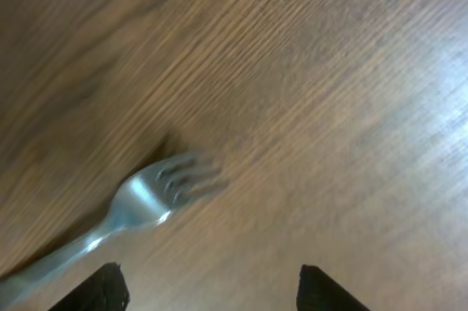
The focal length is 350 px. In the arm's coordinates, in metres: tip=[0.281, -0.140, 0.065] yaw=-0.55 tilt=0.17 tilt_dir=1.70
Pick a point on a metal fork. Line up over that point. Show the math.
Metal fork: pixel (173, 181)
Where the gripper would land: (225, 180)
Gap right in the image ≈ -0.024 m
Gap up in the image ≈ -0.001 m
Image right, in the arm's axes = (cos(yaw), sin(yaw)) = (cos(-0.55), sin(-0.55)) = (0.853, -0.523)
Image up, in the arm's axes = (-sin(yaw), cos(yaw)) = (0.523, 0.853)
Move = gap right · image right + gap up · image up = -0.024 · (0.853, -0.523) + (-0.001) · (0.523, 0.853) = (-0.021, 0.012) m
Goal = tip + move = (0.281, -0.140) + (-0.021, 0.012) = (0.260, -0.128) m
Length of the move = √((-0.021)² + 0.012²) = 0.024 m
Lined up to begin with (within 0.02 m)? 0.024 ≥ 0.02, so no
